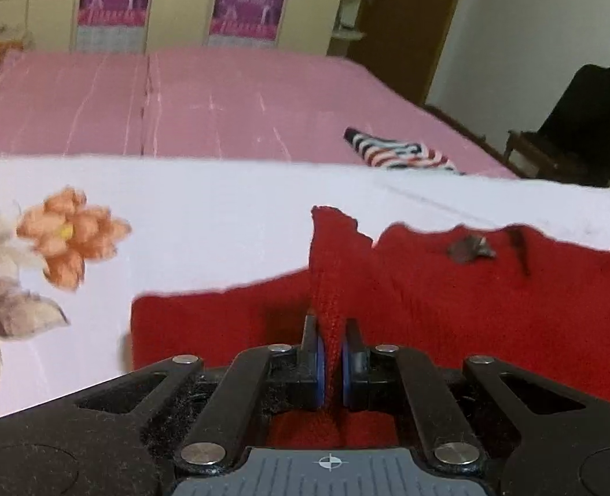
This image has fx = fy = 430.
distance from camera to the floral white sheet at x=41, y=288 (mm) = 194
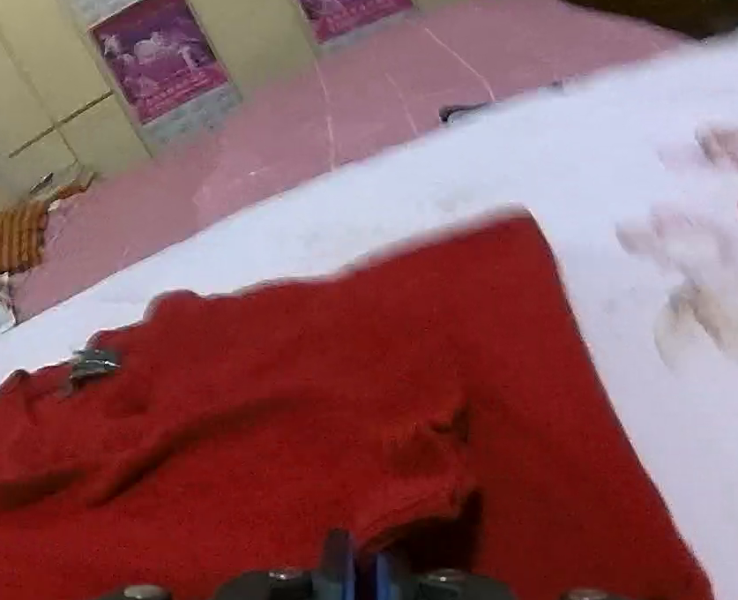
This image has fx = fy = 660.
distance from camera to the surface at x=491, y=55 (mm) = 1298
